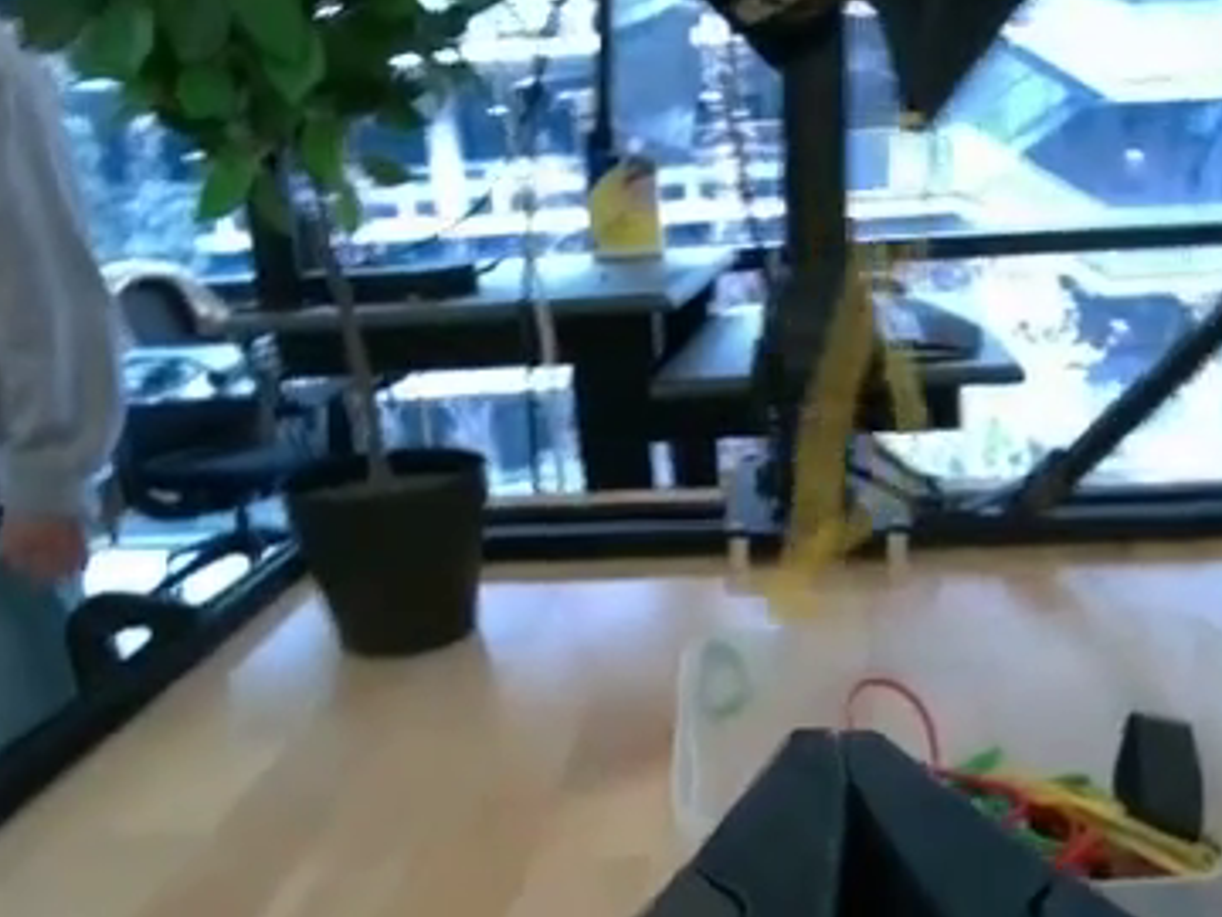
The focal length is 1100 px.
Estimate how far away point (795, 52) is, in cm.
40.6
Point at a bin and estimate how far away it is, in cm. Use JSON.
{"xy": [1030, 701], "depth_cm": 52.9}
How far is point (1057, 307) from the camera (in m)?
2.71
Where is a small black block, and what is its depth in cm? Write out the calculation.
Location: (1159, 786)
Endpoints: (1115, 777), (1199, 777)
Apparent size = 1199 - 1115 = 84 px
Physical size ≈ 2.8 cm
Depth = focal length × physical size / apparent size = 1100 × 2.8 / 84 = 36.7 cm
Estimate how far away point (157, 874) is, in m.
0.43
